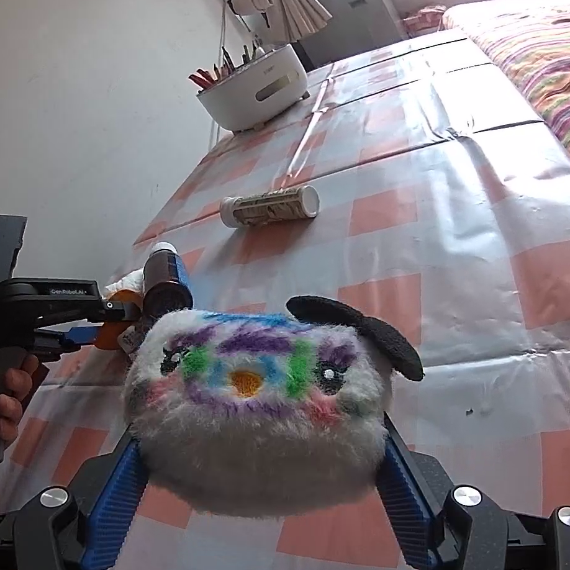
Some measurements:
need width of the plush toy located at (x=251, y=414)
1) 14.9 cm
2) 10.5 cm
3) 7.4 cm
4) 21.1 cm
3) 7.4 cm
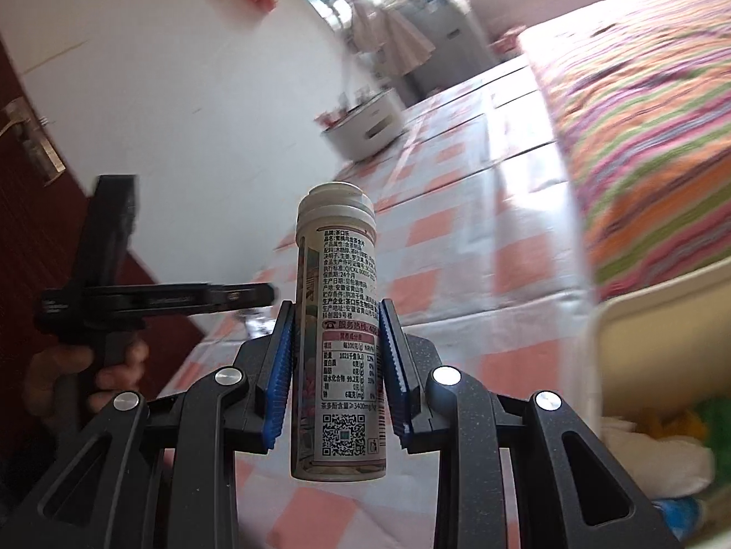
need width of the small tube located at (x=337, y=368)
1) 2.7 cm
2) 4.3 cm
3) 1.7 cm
1) 2.7 cm
